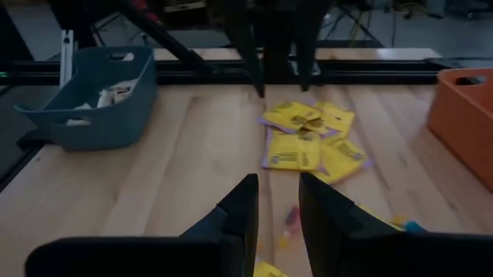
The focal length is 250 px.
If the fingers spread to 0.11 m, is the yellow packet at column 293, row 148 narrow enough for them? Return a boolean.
True

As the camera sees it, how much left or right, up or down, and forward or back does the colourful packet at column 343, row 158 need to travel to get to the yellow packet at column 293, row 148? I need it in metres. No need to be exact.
Left by 0.06 m, up by 0.01 m and forward by 0.01 m

